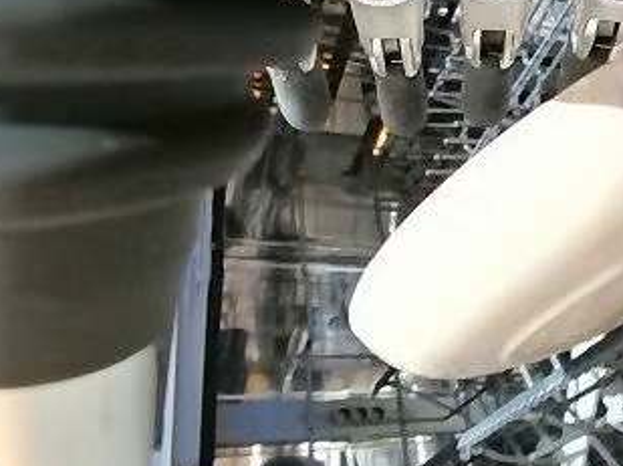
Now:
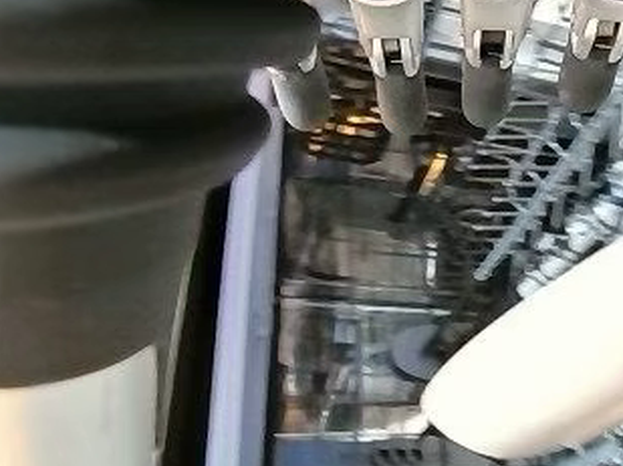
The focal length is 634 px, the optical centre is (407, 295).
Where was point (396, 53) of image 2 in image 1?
on the gripper
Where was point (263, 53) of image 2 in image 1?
on the gripper
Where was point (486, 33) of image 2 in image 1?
on the gripper
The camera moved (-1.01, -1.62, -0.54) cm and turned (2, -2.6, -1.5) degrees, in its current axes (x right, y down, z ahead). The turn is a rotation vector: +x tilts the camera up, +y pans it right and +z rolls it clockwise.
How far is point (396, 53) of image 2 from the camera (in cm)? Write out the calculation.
Same point in image 1: it moves with the camera, so can't triangulate
Depth ≈ 16.3 cm
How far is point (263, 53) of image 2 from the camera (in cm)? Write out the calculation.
Same point in image 1: it moves with the camera, so can't triangulate
Depth ≈ 6.3 cm
